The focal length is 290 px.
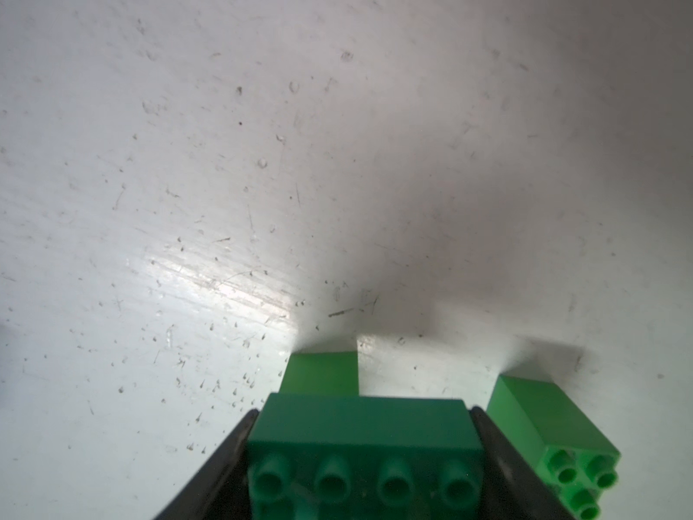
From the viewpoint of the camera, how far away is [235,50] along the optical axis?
10.4 centimetres

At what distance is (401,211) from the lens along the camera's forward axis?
0.390 ft

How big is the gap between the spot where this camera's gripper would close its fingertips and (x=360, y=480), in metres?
0.02

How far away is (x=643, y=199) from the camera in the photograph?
11.6 centimetres

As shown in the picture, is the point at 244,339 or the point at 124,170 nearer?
the point at 124,170

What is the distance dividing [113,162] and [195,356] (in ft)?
0.27

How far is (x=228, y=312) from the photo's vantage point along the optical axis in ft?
0.43

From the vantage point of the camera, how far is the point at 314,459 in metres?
0.07

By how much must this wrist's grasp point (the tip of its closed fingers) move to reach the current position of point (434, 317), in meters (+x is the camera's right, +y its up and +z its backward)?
(0.034, 0.025, -0.037)

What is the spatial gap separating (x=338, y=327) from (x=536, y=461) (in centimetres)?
9.3

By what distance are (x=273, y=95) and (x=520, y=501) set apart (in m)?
0.13

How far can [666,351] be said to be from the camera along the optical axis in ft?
0.45

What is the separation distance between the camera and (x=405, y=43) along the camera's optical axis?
10.2cm

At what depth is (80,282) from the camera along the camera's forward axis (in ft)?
0.42

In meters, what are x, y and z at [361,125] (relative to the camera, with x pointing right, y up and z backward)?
(0.006, 0.047, -0.110)

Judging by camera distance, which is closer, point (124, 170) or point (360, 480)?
point (360, 480)

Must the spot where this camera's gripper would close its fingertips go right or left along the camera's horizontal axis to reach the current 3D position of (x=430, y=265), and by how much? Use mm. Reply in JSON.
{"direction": "right", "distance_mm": 30}

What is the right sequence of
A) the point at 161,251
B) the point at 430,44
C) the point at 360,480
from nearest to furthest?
the point at 360,480 → the point at 430,44 → the point at 161,251

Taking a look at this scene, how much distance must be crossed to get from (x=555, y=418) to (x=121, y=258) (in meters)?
0.19

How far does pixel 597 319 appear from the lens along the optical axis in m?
0.13

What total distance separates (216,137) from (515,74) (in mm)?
114

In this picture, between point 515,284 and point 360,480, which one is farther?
point 515,284

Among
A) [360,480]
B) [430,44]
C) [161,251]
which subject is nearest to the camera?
[360,480]

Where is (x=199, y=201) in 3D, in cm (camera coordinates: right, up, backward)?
(-5.7, 2.1, -11.8)

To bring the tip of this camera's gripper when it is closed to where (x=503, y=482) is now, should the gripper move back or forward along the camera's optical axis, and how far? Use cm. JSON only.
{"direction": "back", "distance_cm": 2.9}

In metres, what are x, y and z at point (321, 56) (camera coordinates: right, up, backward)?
(-0.008, 0.067, -0.104)

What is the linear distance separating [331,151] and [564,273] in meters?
0.11
